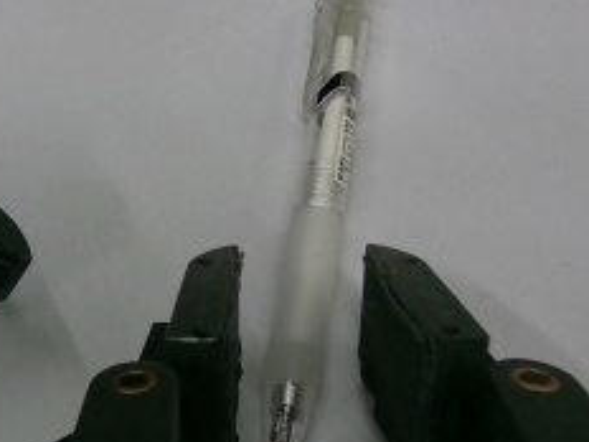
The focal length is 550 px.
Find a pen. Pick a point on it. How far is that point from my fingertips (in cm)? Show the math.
Where the fingertips would meet: pixel (298, 298), depth ≈ 11.2 cm
Pen: pixel (323, 191), depth ≈ 12.3 cm
Forward = object depth − fingertip depth = 12.3 − 11.2 = 1.1 cm
Right of the fingertips ≈ 0.6 cm
Down from the fingertips ≈ -2.3 cm
Total distance = √(forward² + right² + down²) = √(1.1² + 0.6² + (-2.3)²) = 2.6 cm
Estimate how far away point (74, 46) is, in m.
0.18
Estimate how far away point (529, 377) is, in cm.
7.0
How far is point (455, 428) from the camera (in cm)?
7.4
